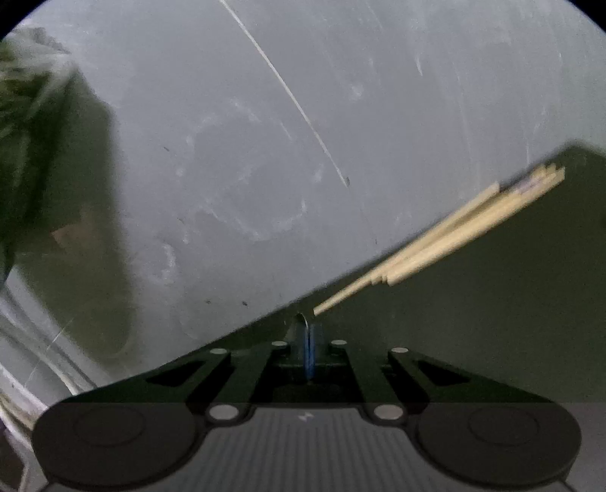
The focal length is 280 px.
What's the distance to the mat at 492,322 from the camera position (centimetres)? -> Roughly 14.5 cm.
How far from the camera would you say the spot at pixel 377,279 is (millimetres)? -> Roughly 242 mm.
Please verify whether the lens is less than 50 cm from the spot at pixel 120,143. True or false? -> True.
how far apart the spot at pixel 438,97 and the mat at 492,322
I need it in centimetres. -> Roughly 19.8 cm.
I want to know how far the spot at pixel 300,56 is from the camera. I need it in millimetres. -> Roughly 183 mm.
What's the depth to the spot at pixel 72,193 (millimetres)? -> Roughly 215 mm.
